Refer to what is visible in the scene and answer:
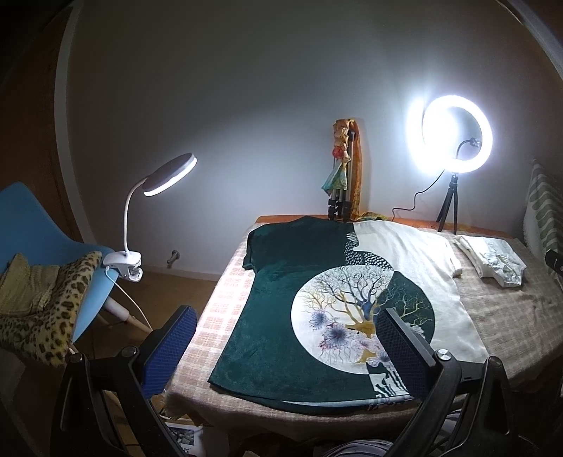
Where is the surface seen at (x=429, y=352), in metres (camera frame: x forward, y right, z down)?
(0.066, 0.063, 0.048)

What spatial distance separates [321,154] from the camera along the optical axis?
0.657 meters

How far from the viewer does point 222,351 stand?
13.01 inches

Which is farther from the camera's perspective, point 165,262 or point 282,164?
point 165,262

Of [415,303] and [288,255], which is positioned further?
[288,255]

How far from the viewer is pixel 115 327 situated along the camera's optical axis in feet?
2.365

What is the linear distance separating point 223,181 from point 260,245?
1.056 feet

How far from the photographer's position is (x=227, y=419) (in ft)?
0.764

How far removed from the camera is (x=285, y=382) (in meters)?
0.272

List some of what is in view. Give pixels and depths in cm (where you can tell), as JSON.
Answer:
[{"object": "checked table cover", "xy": [214, 306], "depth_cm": 42.5}, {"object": "blue chair", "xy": [31, 225]}, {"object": "clip lamp", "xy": [124, 259], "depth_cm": 44.2}, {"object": "folded white garment", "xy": [492, 262]}]

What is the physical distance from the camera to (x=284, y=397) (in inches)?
9.90

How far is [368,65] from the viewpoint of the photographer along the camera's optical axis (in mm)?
474

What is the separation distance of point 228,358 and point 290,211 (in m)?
0.565

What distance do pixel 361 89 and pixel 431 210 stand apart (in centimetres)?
49.6

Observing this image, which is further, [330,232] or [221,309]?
[330,232]

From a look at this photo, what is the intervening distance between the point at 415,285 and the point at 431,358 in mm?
427

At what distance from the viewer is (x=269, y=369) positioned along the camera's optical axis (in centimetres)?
29.5

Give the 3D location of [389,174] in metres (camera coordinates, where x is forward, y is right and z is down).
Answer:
(0.643, 0.370, -0.226)
